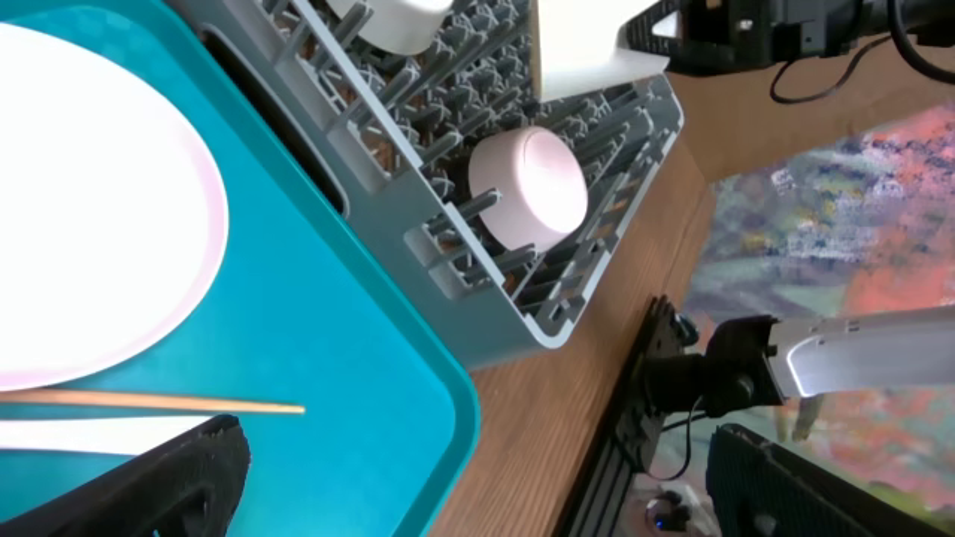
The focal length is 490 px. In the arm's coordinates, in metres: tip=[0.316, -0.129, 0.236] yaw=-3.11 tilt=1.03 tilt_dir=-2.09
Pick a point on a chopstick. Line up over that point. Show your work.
Chopstick: pixel (45, 396)
Going straight down, the gripper lands at: (189, 444)
Gap right in the image ~ -0.067 m
Gap up in the image ~ 0.021 m
Image right, in the arm's axes = (cos(yaw), sin(yaw)) = (cos(-3.11), sin(-3.11)) = (-1.000, -0.032)
Image up, in the arm's axes = (-sin(yaw), cos(yaw)) = (0.032, -1.000)
Move = gap right * image right + gap up * image up = -0.067 * (-1.000, -0.032) + 0.021 * (0.032, -1.000) = (0.068, -0.019) m
Target = tip + move = (0.316, -0.129) + (0.068, -0.019) = (0.384, -0.148) m
Distance to move = sqrt(0.068**2 + (-0.019)**2) = 0.071 m
Lined up to begin with (within 0.02 m)? 0.071 >= 0.02, so no
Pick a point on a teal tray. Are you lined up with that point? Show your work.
Teal tray: pixel (306, 334)
Going straight down, the gripper lands at: (189, 444)
Gap right in the image ~ 0.059 m
Gap up in the image ~ 0.072 m
Image right, in the arm's axes = (cos(yaw), sin(yaw)) = (cos(-3.11), sin(-3.11)) = (-1.000, -0.032)
Image up, in the arm's axes = (-sin(yaw), cos(yaw)) = (0.032, -1.000)
Move = gap right * image right + gap up * image up = 0.059 * (-1.000, -0.032) + 0.072 * (0.032, -1.000) = (-0.057, -0.074) m
Target = tip + move = (0.316, -0.129) + (-0.057, -0.074) = (0.259, -0.203) m
Distance to move = sqrt((-0.057)**2 + (-0.074)**2) = 0.093 m
Lined up (within 0.02 m)? 0.093 >= 0.02, so no
